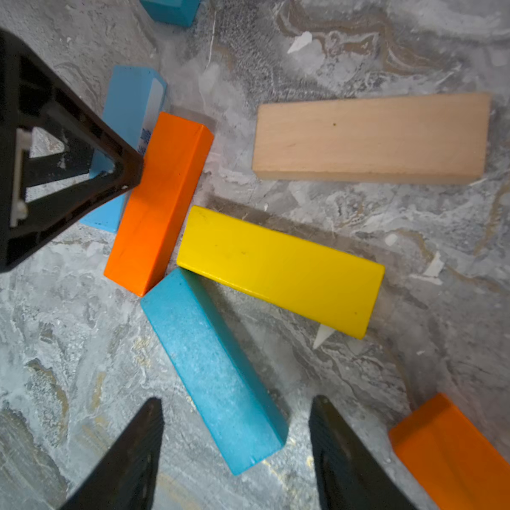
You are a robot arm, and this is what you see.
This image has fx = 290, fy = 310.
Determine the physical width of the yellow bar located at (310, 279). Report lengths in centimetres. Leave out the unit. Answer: 2.9
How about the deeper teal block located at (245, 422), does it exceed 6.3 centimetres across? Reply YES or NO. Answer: NO.
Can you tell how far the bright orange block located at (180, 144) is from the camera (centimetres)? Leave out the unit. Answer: 14.9
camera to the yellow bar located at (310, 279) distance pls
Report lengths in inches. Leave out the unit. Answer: 4.8
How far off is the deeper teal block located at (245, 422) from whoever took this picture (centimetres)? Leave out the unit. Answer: 12.8
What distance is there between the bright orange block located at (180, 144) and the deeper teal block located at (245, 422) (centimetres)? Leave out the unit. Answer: 13.0
